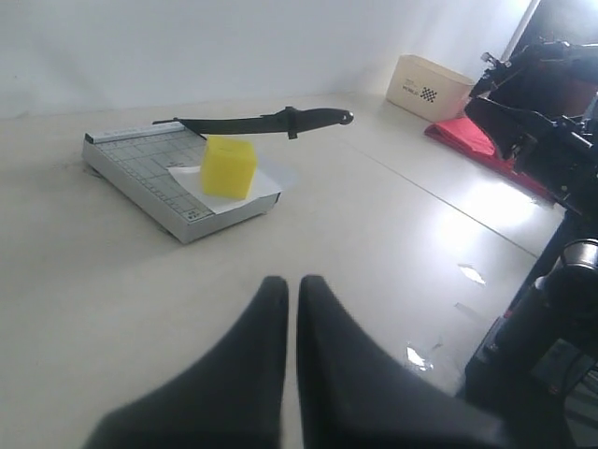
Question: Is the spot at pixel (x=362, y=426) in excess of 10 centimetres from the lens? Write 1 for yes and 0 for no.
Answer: 0

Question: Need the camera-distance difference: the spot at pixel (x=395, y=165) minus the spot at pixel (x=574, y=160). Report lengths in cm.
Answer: 57.6 centimetres.

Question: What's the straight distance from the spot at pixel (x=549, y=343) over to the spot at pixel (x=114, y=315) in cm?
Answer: 46.5 centimetres.

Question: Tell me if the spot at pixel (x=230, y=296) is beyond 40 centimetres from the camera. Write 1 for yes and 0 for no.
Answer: 1

